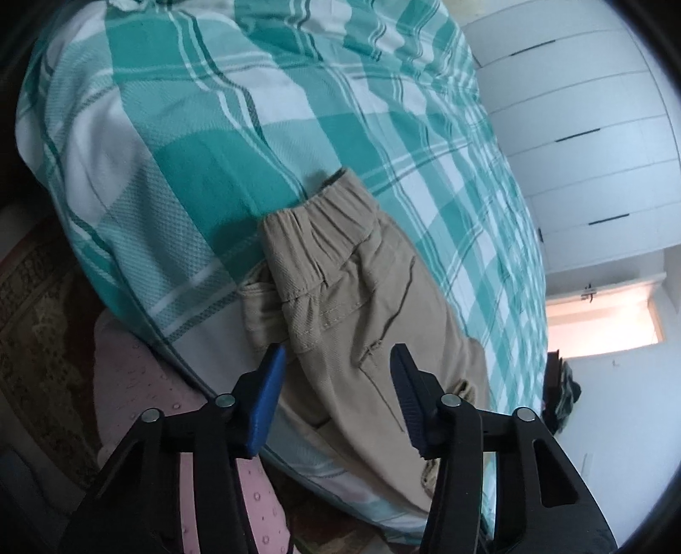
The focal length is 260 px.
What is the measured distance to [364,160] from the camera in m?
0.264

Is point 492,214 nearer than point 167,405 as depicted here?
No

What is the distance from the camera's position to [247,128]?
160 mm

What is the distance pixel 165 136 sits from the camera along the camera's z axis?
110mm

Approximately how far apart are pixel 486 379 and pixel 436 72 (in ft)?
2.486

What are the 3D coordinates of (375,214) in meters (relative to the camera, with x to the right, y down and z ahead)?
(0.033, -0.056, 0.212)

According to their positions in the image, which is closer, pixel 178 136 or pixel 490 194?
pixel 178 136

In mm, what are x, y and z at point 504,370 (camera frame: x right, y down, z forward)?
(410, 218, 519)

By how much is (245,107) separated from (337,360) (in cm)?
19.3

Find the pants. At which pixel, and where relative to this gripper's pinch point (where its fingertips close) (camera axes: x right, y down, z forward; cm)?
(366, 306), offset (1.9, -1.9, 3.7)

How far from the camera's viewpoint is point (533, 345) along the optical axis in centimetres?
80.7

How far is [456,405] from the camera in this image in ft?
0.227

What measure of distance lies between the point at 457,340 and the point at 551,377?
217.7 centimetres

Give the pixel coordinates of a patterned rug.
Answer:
(34, 341)

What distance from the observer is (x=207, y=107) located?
0.131m

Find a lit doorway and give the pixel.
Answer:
[603,324]

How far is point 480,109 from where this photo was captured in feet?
3.138

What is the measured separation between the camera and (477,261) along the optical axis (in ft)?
1.515

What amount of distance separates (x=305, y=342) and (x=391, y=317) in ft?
0.235

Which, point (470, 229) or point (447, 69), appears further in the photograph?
point (447, 69)
